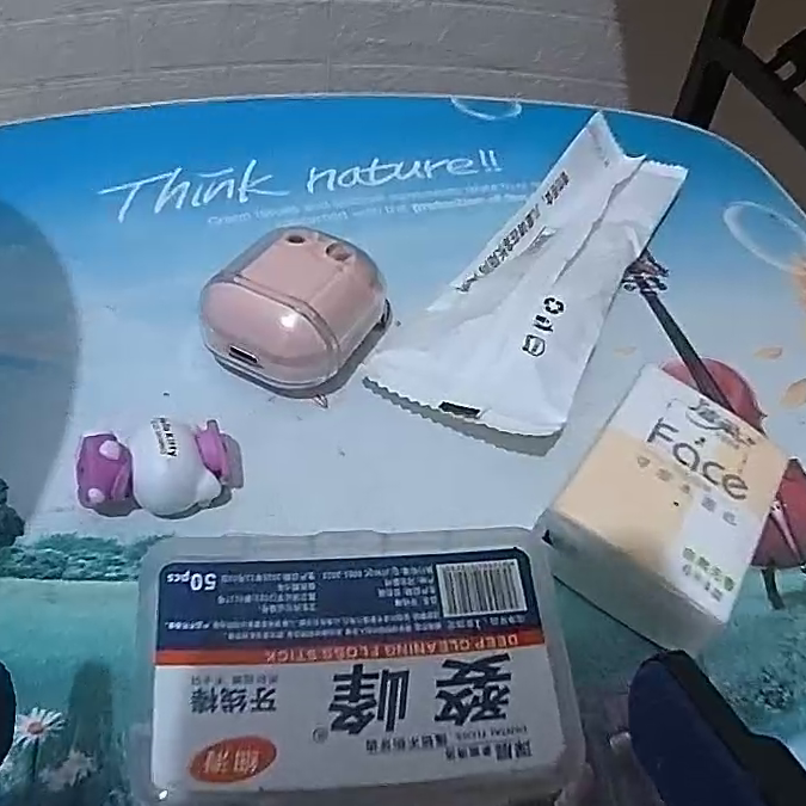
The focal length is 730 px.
**Seen from the reverse side of a transparent slide of this photo, which side of the white sachet at (545, 303) is the yellow Face tissue pack on: right or left?**
Left.

**Does a rightward nudge carry the yellow Face tissue pack toward the centre or away from the centre of the image?**
Away from the centre.

**If only the right half of the picture were kept, would the white sachet at (545, 303) be cropped out?**
No.

